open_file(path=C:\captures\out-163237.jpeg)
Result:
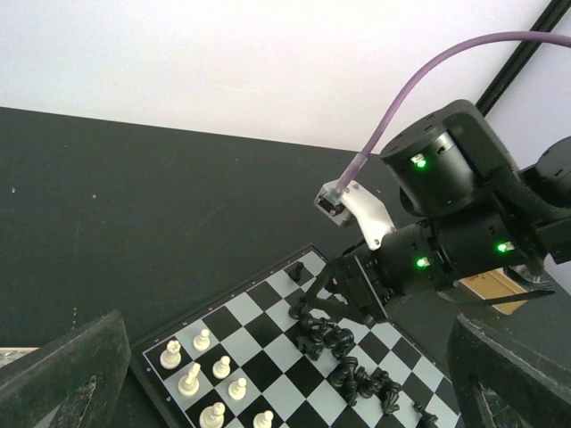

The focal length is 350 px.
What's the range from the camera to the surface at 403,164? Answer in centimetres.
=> Approximately 24.1 centimetres
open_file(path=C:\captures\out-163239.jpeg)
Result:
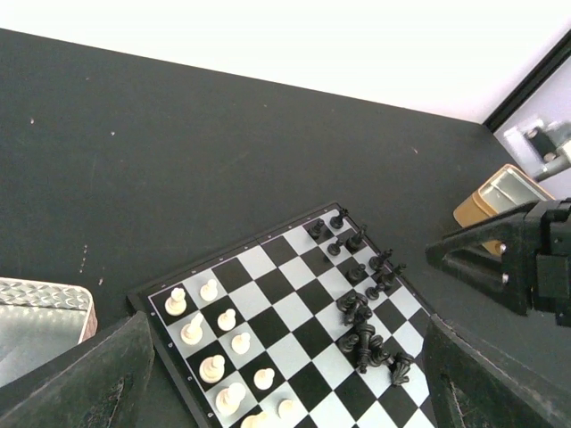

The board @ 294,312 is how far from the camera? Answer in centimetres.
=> Approximately 34.7 centimetres
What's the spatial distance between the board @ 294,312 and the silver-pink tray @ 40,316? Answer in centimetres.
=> Approximately 21.9 centimetres
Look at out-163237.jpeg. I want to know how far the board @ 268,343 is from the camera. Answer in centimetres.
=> Approximately 36.3 centimetres
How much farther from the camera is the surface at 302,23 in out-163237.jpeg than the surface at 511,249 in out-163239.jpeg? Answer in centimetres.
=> 38.1 centimetres
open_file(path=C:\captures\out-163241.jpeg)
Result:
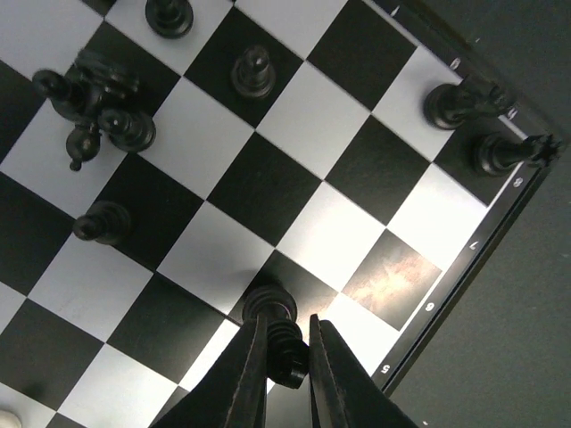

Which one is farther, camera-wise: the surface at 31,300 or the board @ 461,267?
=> The board @ 461,267
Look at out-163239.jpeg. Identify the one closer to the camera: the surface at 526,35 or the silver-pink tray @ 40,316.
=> The silver-pink tray @ 40,316
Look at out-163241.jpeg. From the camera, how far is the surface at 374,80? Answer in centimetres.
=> Approximately 13.2 centimetres
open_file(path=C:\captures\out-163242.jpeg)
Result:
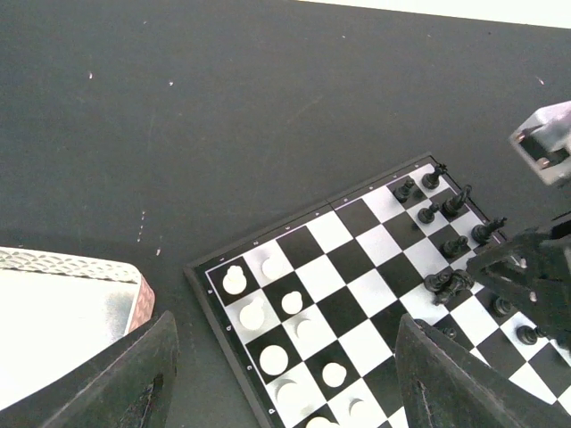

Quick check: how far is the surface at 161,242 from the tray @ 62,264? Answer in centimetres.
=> Approximately 7.5 centimetres
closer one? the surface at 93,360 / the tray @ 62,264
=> The surface at 93,360
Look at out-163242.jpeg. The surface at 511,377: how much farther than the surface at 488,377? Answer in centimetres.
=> Approximately 20.6 centimetres
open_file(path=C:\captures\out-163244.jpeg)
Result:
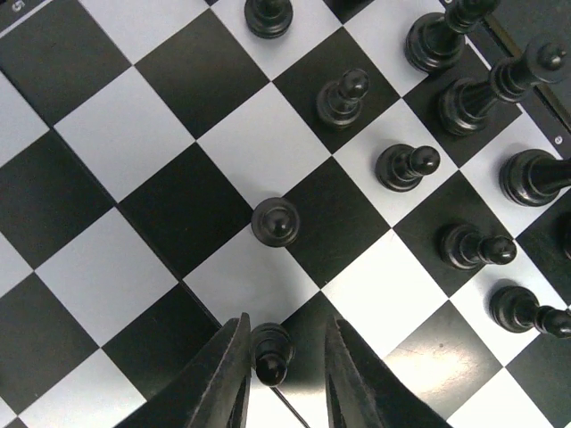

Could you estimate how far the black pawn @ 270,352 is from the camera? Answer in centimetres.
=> Approximately 10.4 centimetres
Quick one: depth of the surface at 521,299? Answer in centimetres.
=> Approximately 11.4 centimetres
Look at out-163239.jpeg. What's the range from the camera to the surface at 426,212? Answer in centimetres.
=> Approximately 55.3 centimetres
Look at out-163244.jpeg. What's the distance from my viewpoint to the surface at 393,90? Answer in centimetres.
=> Approximately 11.8 centimetres
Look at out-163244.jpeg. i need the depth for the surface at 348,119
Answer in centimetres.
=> Approximately 11.1 centimetres
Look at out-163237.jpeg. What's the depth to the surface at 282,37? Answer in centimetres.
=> Approximately 61.5 centimetres
